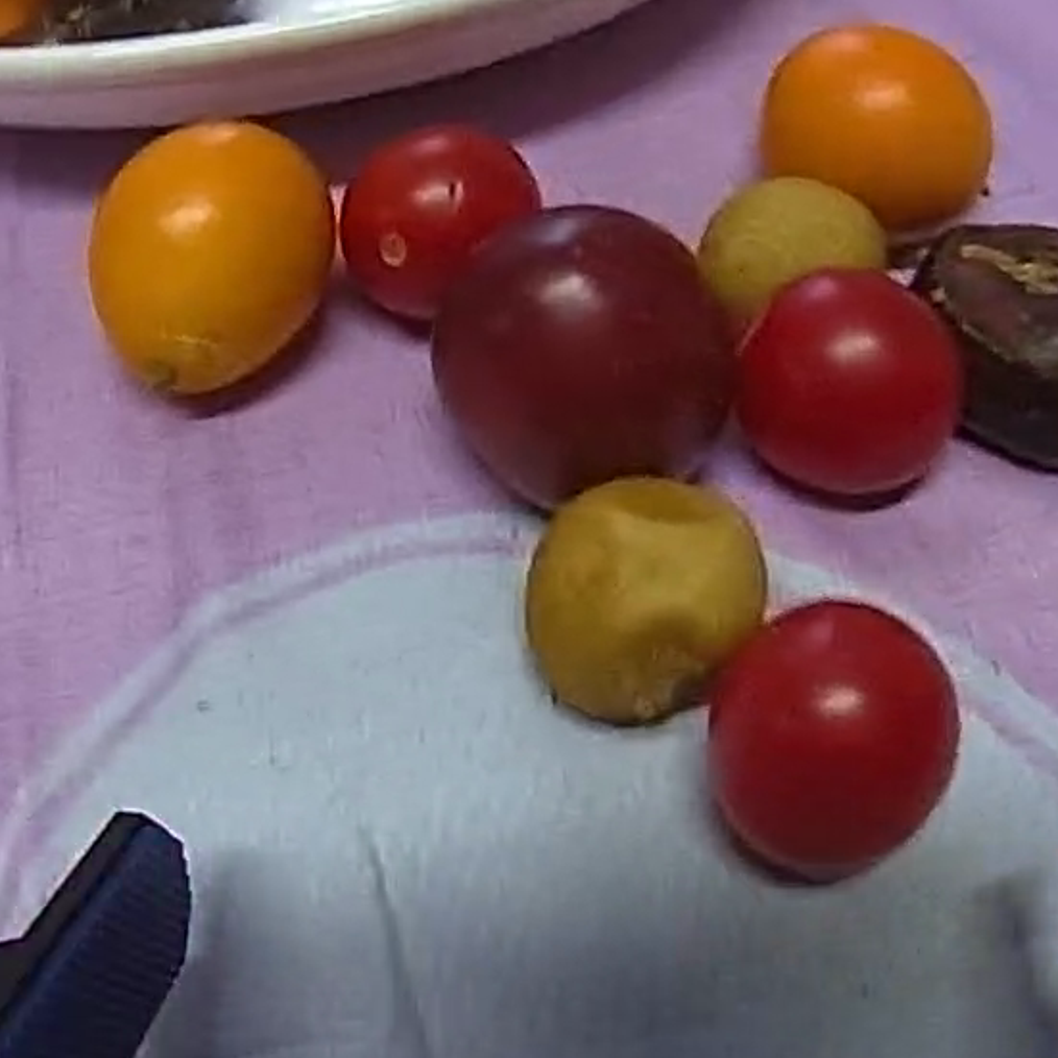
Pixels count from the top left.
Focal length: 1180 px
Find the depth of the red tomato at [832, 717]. 117 millimetres
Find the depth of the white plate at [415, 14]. 166 millimetres
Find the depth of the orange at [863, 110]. 173 millimetres
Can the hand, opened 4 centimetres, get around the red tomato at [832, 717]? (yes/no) yes
